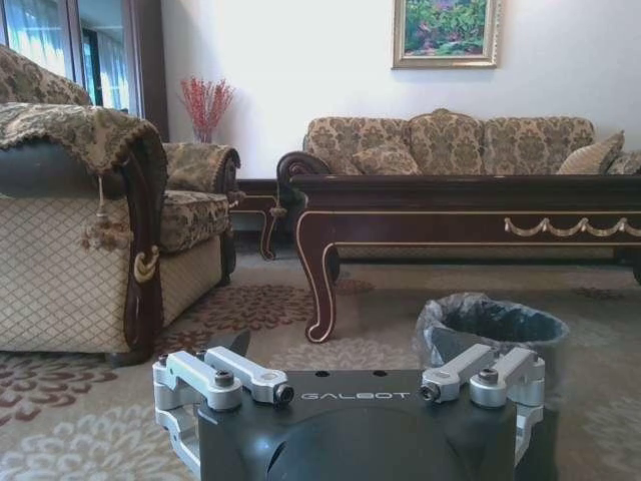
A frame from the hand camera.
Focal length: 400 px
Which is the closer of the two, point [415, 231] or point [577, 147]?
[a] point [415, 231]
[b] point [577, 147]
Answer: a
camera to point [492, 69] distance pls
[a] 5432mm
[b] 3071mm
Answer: b
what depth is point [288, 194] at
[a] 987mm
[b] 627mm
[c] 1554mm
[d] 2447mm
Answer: d
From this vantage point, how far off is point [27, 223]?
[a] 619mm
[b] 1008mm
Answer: b
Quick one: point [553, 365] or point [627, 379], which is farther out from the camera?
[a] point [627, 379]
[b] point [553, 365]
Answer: a
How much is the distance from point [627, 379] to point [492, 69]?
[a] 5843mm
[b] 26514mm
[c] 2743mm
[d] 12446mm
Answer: c
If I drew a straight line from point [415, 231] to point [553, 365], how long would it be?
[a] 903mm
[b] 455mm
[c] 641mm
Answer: c
